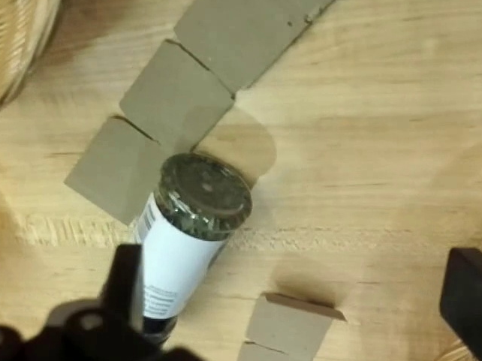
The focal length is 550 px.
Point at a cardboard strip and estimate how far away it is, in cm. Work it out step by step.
Position in the image: (178, 100)
Edge pixels: (141, 72), (209, 130)
Span in pixels = √((209 - 141)² + (130 - 72)²) = 89 px
Real span ≈ 4.4 cm
Depth = focal length × real span / span in pixels = 550 × 4.4 / 89 = 27.2 cm
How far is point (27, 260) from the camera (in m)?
0.374
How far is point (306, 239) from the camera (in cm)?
30.0
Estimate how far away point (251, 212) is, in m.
0.300
